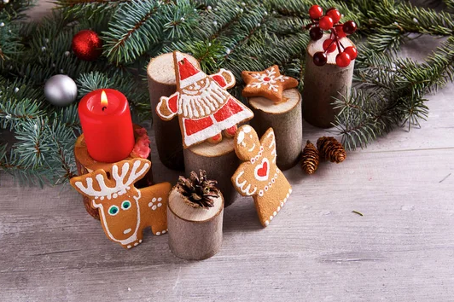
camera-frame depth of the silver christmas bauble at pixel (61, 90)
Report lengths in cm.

100.7 centimeters

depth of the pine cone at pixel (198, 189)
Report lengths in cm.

87.8 centimeters

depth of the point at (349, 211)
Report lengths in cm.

98.3 centimeters

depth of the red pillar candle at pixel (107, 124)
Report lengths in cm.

87.2 centimeters

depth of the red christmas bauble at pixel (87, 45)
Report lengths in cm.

104.9 centimeters

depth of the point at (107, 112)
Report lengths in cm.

87.4 centimeters

